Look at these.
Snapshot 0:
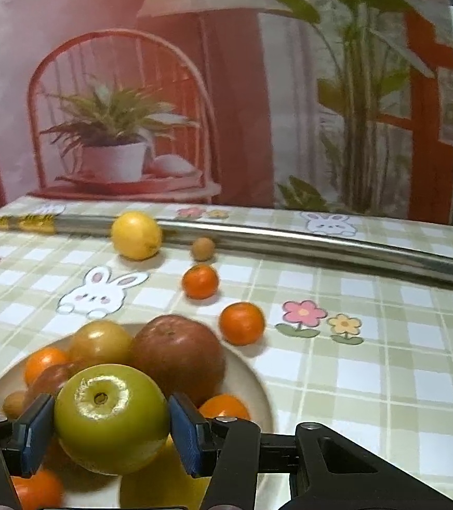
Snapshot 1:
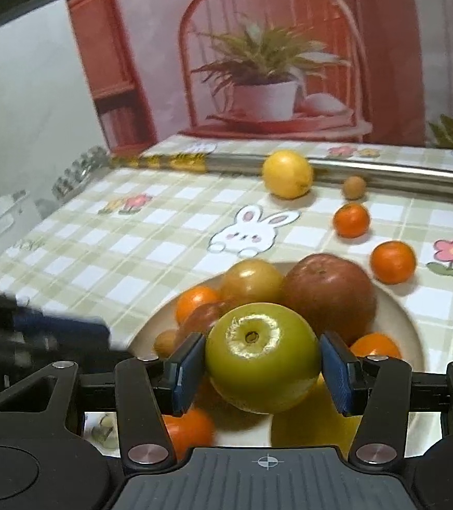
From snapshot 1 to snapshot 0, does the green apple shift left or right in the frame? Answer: left
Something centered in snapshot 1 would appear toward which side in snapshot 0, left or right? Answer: left
